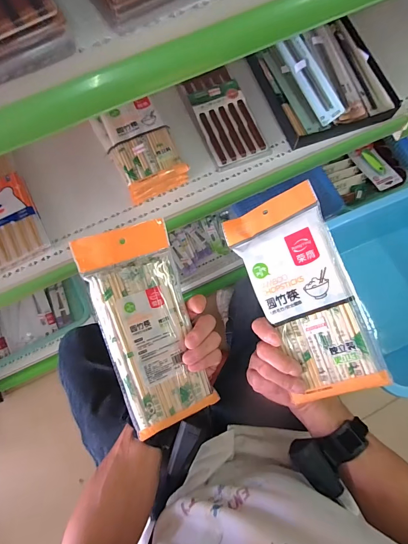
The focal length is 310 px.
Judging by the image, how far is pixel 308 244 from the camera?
365mm

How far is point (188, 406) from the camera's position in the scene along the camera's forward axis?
0.383m

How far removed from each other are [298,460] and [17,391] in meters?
1.039

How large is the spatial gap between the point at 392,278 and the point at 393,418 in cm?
58.7

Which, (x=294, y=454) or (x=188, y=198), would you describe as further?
(x=188, y=198)

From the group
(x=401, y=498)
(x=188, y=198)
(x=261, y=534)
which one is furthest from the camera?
(x=188, y=198)

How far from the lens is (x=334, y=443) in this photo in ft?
1.223

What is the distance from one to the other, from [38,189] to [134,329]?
0.455m

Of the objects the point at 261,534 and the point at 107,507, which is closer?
the point at 261,534

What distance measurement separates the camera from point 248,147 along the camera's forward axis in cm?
62.8

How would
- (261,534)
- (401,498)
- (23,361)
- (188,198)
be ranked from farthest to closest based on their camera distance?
(23,361), (188,198), (401,498), (261,534)

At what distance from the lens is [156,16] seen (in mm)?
298

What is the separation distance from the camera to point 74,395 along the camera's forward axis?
1.778 feet

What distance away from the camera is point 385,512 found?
0.335m

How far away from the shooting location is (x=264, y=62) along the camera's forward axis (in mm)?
684

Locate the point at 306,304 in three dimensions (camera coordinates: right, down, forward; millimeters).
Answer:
(121, 41, 369)

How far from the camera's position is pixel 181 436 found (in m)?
0.382

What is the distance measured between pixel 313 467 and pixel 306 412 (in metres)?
0.063

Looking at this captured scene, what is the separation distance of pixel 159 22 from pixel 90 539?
0.532 m

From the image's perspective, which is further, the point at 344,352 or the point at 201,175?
the point at 201,175

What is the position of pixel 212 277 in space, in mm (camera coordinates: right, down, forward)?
(26, 22, 966)

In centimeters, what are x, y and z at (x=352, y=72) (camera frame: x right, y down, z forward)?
(30.3, -40.4, 66.9)

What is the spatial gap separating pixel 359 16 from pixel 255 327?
828 millimetres
